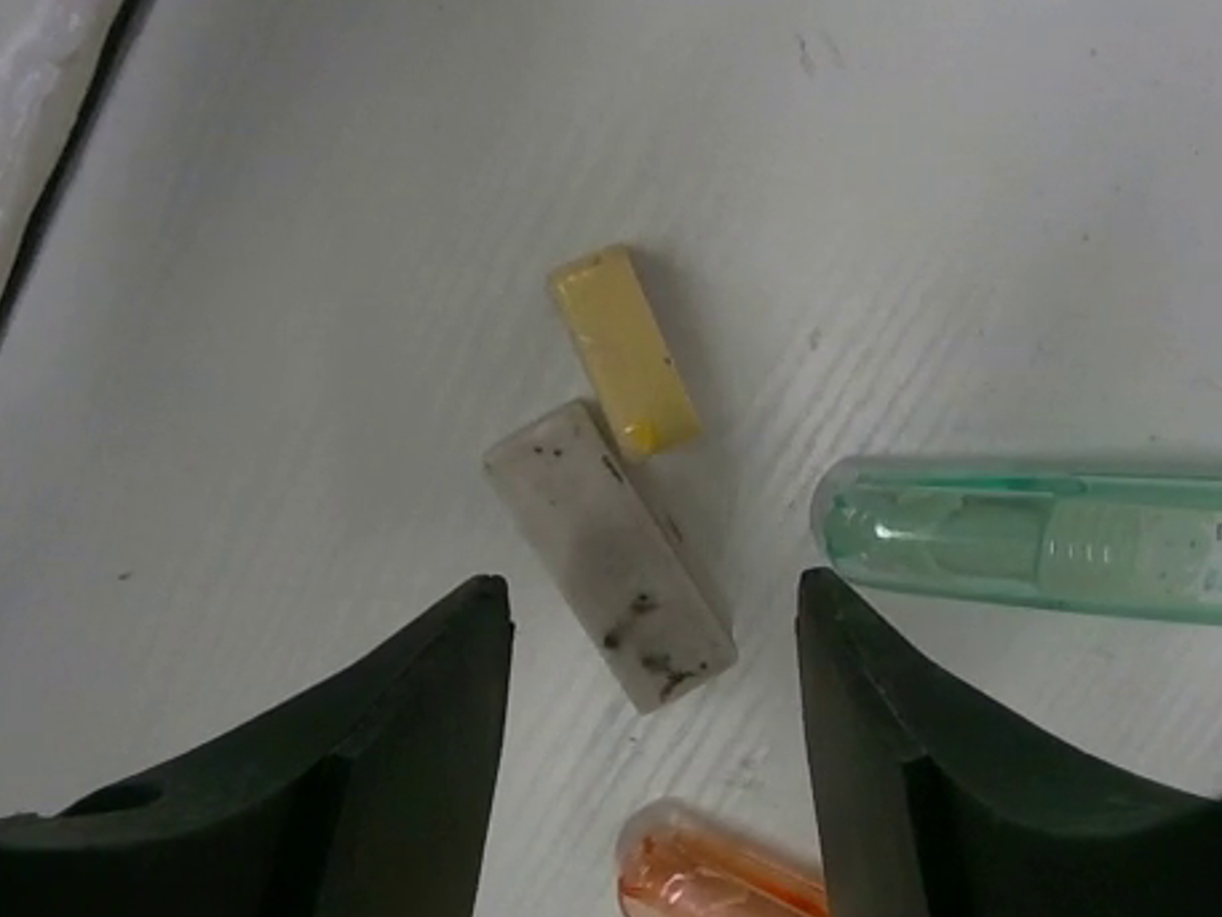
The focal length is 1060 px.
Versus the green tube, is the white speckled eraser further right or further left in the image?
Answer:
left
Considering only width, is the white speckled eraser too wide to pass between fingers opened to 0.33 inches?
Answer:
yes
